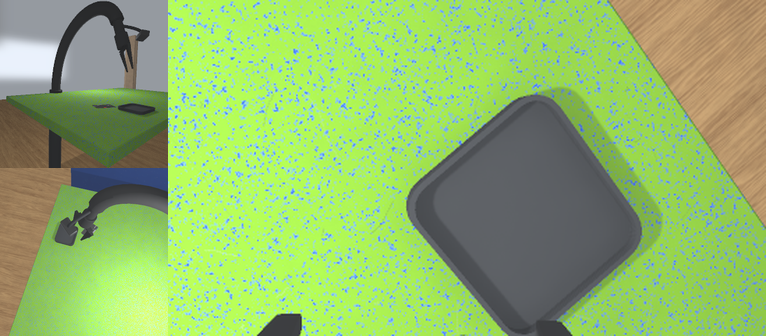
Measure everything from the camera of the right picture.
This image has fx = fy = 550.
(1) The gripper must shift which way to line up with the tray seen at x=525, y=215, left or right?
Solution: It's right for the tray seen at x=525, y=215.
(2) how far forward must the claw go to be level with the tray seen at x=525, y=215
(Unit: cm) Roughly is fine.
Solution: Around 16 cm to go.
